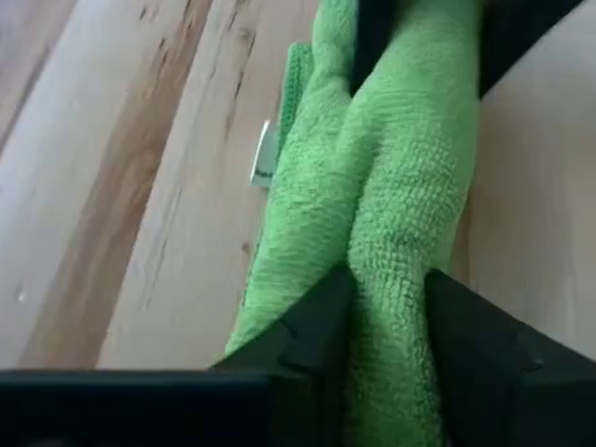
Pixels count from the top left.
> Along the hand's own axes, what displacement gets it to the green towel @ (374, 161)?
Left by 0.5 cm, up by 3.0 cm, forward by 1.5 cm.
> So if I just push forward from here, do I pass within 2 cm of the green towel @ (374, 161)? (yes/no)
No.
